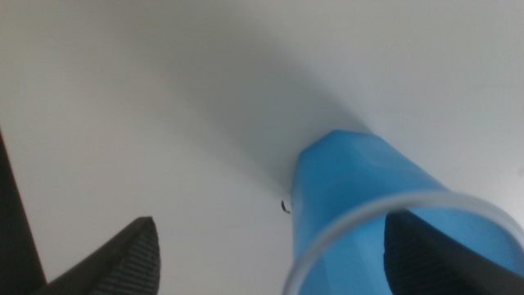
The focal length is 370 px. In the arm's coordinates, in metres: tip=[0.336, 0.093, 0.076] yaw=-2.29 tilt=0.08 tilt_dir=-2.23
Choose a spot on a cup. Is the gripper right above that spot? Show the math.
Cup: pixel (360, 184)
Where the gripper would land: (260, 173)
Offset right in the picture ≈ 0.042 m
Offset up in the picture ≈ -0.002 m
Picture right, in the arm's axes = (cos(yaw), sin(yaw)) = (cos(-2.29), sin(-2.29)) = (-0.659, -0.752)
Picture up, in the arm's axes = (-sin(yaw), cos(yaw)) = (0.752, -0.659)
Move = offset right × picture right + offset up × picture up = 0.042 × (-0.659, -0.752) + (-0.002) × (0.752, -0.659) = (-0.029, -0.030) m
New position = tip + move = (0.336, 0.093) + (-0.029, -0.030) = (0.307, 0.063) m
Distance to move = √((-0.029)² + (-0.030)²) = 0.042 m
Lined up (within 0.02 m)? 0.042 ≥ 0.02, so no
